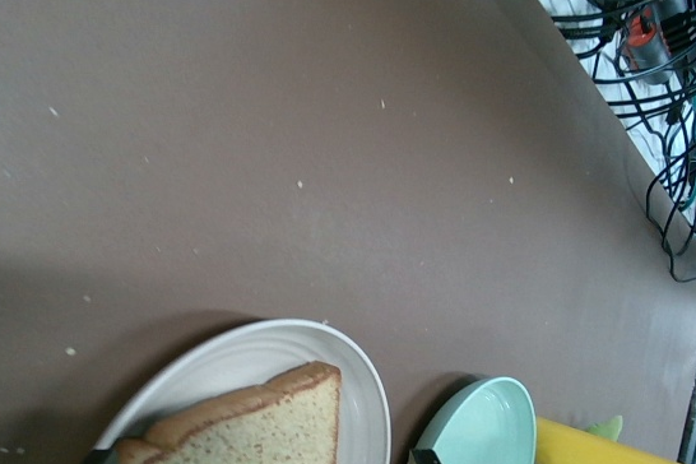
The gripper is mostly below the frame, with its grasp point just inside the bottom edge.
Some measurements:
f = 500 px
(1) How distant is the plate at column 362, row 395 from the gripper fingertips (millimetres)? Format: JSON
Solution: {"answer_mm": 143}
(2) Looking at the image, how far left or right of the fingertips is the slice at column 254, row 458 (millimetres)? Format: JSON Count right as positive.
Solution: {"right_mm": -10}
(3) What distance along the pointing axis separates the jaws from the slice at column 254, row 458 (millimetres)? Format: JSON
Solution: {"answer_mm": 73}
